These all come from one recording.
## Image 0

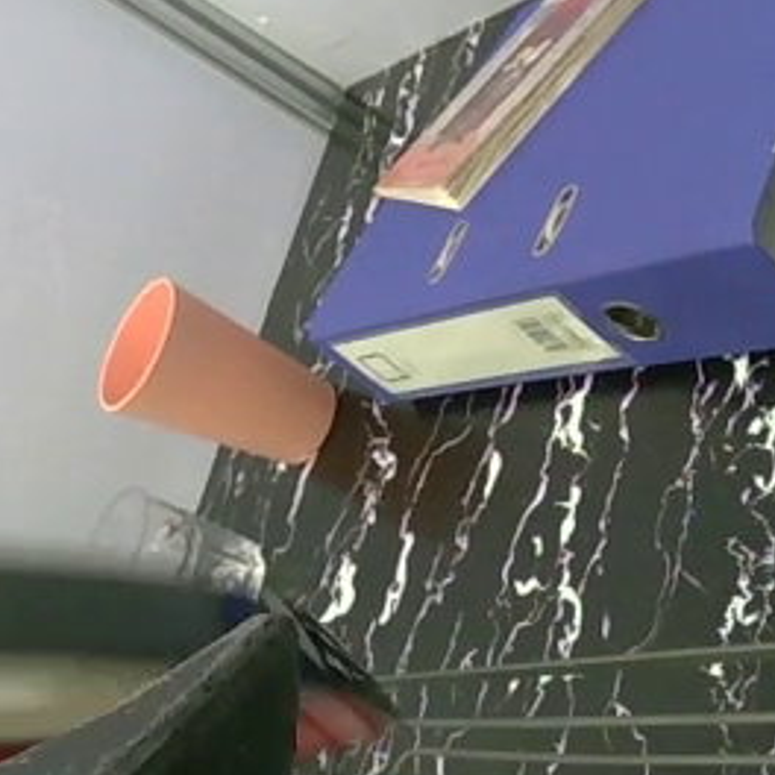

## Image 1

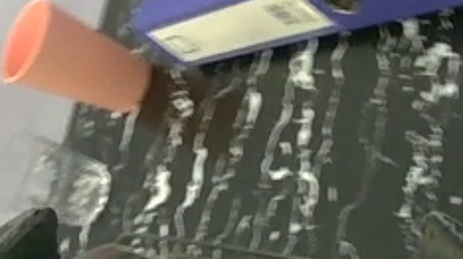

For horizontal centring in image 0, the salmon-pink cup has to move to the right.
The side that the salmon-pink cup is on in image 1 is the left.
